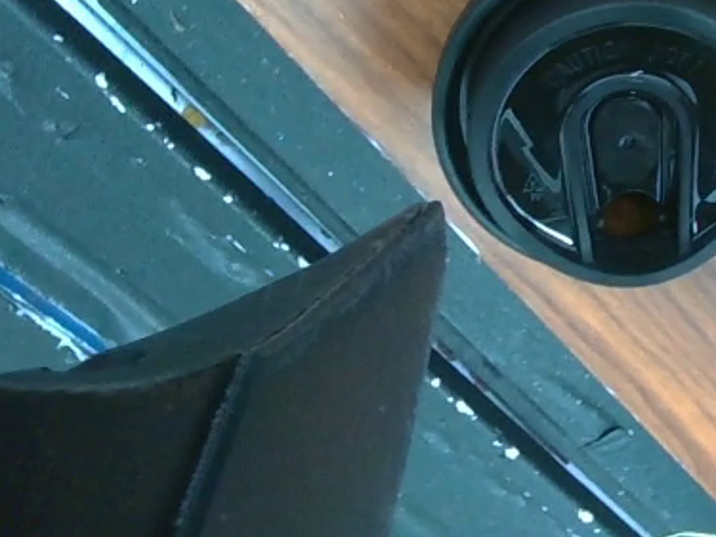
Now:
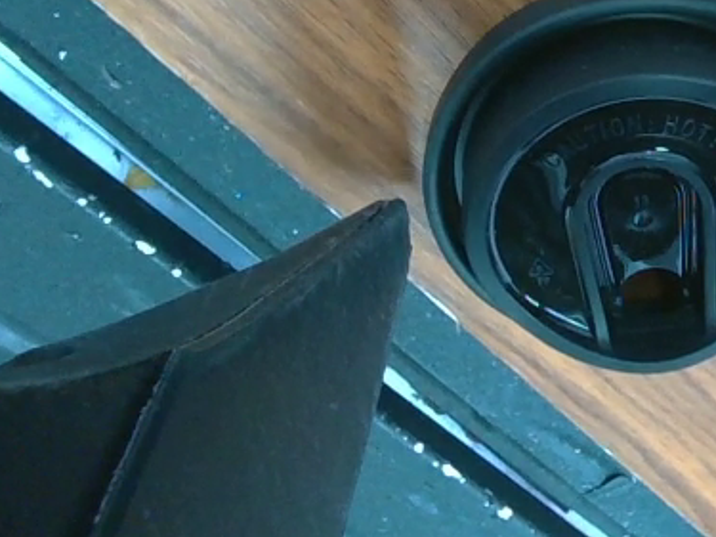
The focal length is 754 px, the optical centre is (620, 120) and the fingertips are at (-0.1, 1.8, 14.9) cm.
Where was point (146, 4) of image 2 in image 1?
out of view
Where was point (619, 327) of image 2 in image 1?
[602, 242]
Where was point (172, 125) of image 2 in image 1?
[227, 67]
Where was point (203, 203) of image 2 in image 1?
[249, 144]
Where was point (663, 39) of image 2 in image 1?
out of view
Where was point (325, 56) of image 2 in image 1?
out of view
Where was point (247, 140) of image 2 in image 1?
[301, 75]
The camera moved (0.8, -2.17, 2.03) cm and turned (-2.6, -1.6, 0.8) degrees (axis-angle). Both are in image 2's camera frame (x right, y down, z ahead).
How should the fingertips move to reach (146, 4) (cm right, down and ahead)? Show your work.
Same point in image 1: out of view, so can't triangulate
Depth ≈ 13.7 cm
Right of the camera = (x - centre x) · depth / focal length = (146 - 620) · 13.7 / 754 = -8.6 cm
Down from the camera = (y - centre y) · depth / focal length = (4 - 120) · 13.7 / 754 = -2.1 cm
From the fingertips = (right, down, depth) - fingertips = (-8.6, -2.1, 13.7) - (-0.1, 1.8, 14.9) = (-8.5, -3.9, -1.2) cm
Is that point where the fingertips would close? no
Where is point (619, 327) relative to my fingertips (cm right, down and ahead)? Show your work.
Same point in image 1: (602, 242)
Lens distortion: small
Without the rotation = (602, 242) rotated by (2.6, 1.6, -0.8) degrees = (625, 207)
Parallax in y = 207 - 327 = -120 px
Pixels from centre = 207 - 120 = 87 px
Depth = (focal length · move down - pixels from centre · move ahead) / parallax = (754 · (-2.17) - 87 · 2.03) / (-120) = (-1636.18 - 176.61) / (-120) = -1812.79 / (-120) = 15.1 cm
Right of the camera = (x - centre x) · depth / focal length = (619 - 620) · 15.1 / 754 = 0.0 cm
Down from the camera = (y - centre y) · depth / focal length = (327 - 120) · 15.1 / 754 = 4.1 cm
From the fingertips = (right, down, depth) - fingertips = (0.0, 4.1, 15.1) - (-0.1, 1.8, 14.9) = (0.1, 2.3, 0.2) cm
Is that point where the fingertips would close? maybe
